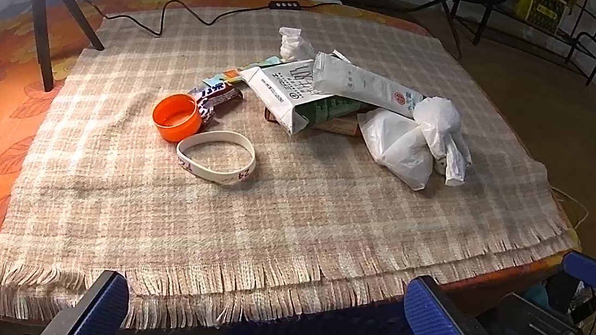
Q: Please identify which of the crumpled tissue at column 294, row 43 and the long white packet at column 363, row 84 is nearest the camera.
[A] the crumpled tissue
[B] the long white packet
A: B
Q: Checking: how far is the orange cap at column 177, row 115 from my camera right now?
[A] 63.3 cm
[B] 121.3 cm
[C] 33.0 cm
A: C
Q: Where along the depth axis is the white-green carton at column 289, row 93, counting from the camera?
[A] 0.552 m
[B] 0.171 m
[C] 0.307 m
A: C
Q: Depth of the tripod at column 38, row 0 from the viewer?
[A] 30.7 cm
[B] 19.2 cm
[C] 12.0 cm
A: A
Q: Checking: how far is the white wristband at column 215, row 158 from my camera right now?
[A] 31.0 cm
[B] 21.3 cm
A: A
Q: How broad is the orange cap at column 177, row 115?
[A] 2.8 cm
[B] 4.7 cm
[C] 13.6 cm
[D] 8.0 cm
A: B
